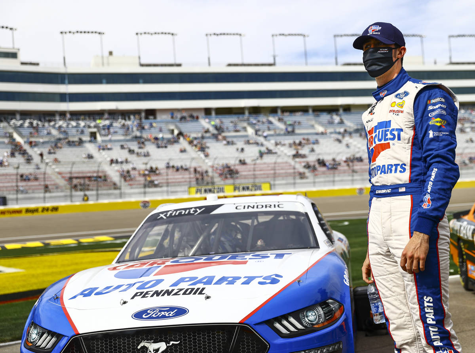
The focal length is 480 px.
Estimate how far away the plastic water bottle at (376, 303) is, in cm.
276.0
